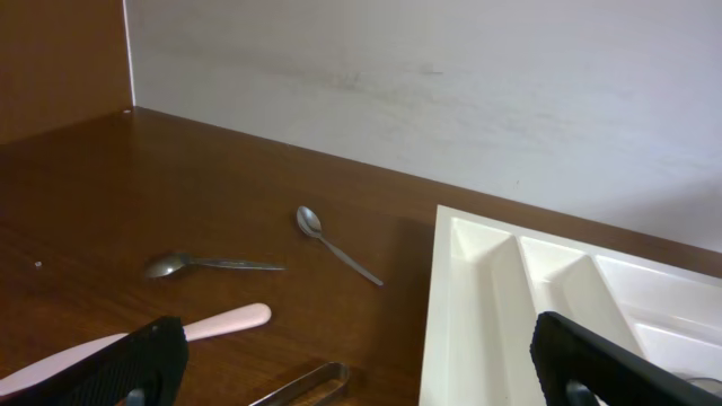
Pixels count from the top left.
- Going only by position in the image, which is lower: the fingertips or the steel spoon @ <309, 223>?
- the fingertips
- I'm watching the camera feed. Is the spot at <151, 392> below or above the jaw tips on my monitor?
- below
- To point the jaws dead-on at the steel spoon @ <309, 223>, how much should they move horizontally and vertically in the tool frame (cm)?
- 6.3 cm to the left, 14.2 cm down
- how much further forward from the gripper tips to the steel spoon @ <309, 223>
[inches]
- 12.3 in
